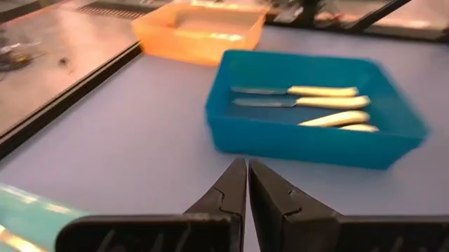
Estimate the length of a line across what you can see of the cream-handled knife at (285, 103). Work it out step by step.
Real size ≈ 20.9 cm
Edge pixels: (237, 104), (369, 102)
Size in the image = sqrt((369 - 237)^2 + (104 - 102)^2) = 132 px
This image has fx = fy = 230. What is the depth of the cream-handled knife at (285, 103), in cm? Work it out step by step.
Depth = focal length * real size / size in the image = 230 * 20.9 / 132 = 36.4 cm
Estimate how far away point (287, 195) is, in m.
0.07
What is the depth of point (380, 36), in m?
0.61
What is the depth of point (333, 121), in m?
0.34
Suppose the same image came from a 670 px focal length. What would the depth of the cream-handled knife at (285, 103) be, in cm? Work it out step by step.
Depth = focal length * real size / size in the image = 670 * 20.9 / 132 = 106.1 cm
